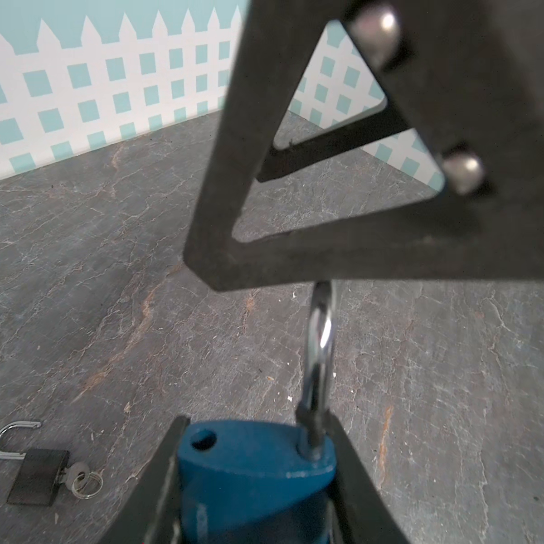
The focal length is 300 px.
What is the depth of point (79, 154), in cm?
53.2
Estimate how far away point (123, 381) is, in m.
0.28
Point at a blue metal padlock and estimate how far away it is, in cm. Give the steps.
Pixel: (253, 488)
Edge pixels: (181, 482), (330, 482)
Apparent span = 330 − 181 = 149 px
Real span ≈ 3.5 cm
Distance from the camera = focal length × real span ÷ apparent span = 300 × 3.5 ÷ 149 = 7.0 cm
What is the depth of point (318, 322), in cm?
6.9
